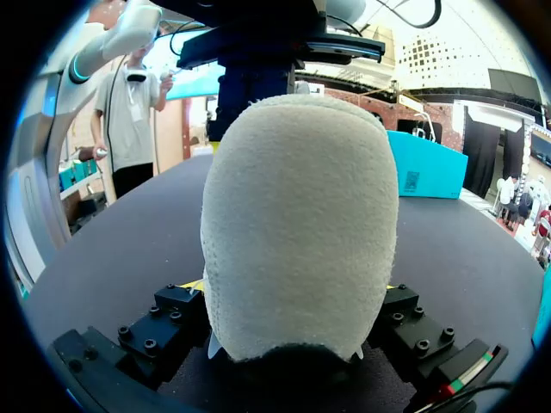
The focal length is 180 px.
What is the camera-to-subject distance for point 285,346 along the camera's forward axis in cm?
4.5

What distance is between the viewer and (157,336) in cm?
4.0

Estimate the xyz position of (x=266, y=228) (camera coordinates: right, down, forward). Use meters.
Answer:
(-0.006, 0.004, 0.048)

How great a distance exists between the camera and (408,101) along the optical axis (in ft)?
13.374

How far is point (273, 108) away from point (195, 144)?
4.886 m

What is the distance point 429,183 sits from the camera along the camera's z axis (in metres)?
0.341

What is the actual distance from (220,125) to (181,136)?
472.2 centimetres

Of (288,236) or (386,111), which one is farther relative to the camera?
(386,111)

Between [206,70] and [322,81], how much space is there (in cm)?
509.7

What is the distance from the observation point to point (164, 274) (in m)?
0.133

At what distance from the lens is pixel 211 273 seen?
0.171 ft

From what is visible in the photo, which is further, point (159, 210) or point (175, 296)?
point (159, 210)

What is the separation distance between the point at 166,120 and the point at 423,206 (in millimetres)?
4260

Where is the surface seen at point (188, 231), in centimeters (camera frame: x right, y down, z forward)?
(-12.2, 2.5, 20.1)

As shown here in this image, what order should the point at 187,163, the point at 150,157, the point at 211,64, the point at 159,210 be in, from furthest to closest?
the point at 211,64, the point at 150,157, the point at 187,163, the point at 159,210

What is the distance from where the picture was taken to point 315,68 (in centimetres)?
444.1

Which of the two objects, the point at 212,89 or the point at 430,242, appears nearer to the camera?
the point at 430,242

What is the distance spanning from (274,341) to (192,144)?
194.10 inches

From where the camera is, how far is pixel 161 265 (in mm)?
143

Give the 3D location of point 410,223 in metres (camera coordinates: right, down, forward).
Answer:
(0.195, 0.018, 0.240)

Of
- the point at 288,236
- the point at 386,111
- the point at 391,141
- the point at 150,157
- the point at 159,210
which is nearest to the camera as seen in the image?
the point at 288,236

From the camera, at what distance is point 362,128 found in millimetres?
50

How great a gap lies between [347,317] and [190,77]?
5.377ft
